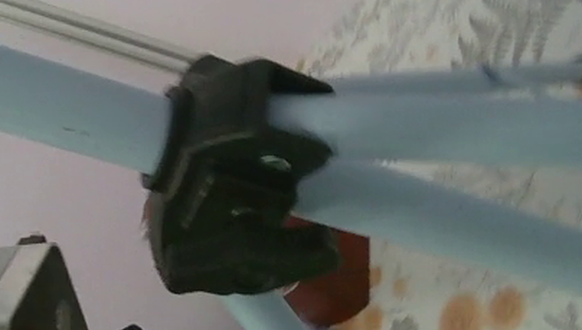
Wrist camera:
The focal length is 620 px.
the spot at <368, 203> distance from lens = 6.0 inches.
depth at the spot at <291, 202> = 5.3 inches.
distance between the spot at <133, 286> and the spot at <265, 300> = 24.8 inches.
